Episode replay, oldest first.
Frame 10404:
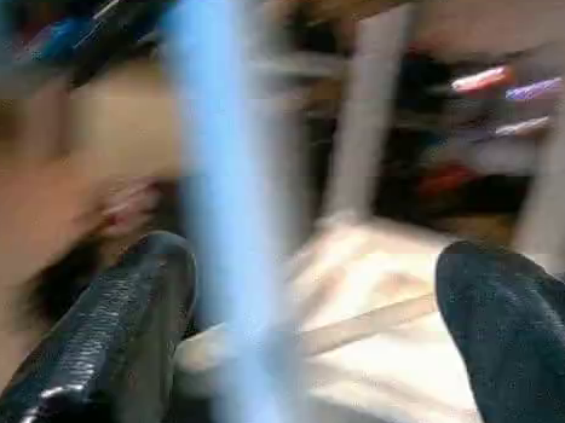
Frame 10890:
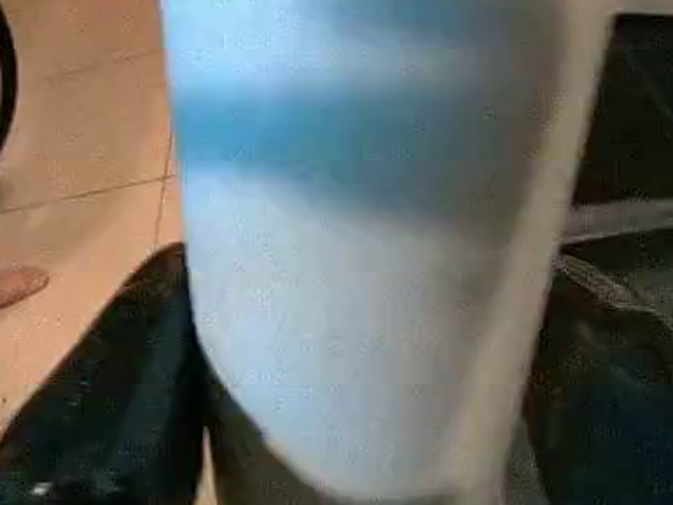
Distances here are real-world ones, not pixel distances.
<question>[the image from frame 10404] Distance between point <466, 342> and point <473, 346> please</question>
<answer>Around 0.3 cm.</answer>
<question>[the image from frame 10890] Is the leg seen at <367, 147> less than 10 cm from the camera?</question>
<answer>yep</answer>
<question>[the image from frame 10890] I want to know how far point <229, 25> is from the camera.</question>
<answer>It's about 5.7 cm away.</answer>
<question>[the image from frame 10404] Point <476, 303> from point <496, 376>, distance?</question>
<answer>I get 1.3 cm.</answer>
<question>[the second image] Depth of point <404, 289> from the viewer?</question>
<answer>Approximately 6.6 cm.</answer>
